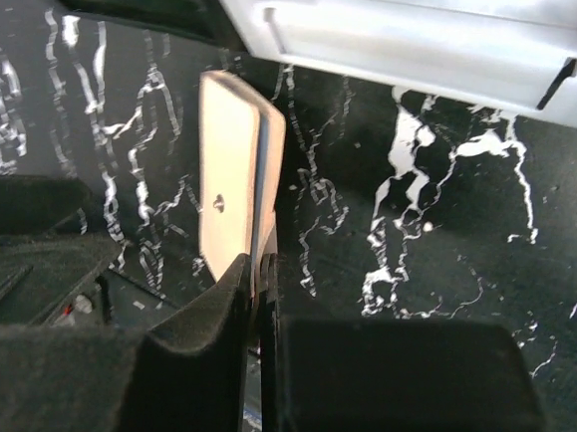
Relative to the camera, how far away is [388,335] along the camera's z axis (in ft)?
0.108

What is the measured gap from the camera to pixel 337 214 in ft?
0.681

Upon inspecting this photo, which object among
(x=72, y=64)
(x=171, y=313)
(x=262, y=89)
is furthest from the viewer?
(x=171, y=313)

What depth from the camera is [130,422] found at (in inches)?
1.43

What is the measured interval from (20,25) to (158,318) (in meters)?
0.242

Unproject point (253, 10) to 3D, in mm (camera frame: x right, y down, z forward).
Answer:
(-12, -69, 131)

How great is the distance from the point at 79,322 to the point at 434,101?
392 millimetres

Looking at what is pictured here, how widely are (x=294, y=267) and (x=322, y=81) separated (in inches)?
4.28

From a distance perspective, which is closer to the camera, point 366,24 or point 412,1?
point 366,24

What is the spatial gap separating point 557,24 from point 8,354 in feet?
0.572

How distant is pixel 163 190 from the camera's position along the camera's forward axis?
26.3cm

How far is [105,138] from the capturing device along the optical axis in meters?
0.270

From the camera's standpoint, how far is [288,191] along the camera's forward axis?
0.216 m

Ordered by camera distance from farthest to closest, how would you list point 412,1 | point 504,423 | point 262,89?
point 262,89
point 412,1
point 504,423

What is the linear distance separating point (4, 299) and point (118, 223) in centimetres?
15.7

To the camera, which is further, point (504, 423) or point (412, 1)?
point (412, 1)

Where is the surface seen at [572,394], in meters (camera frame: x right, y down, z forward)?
(0.135, 0.085, 0.187)

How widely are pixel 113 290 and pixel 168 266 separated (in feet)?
0.317

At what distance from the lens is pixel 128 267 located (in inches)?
12.60

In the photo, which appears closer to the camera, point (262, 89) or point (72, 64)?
point (262, 89)

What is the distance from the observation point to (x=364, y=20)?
12.2cm

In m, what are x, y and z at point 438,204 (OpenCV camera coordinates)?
(0.069, -0.005, 0.180)

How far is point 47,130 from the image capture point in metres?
0.298
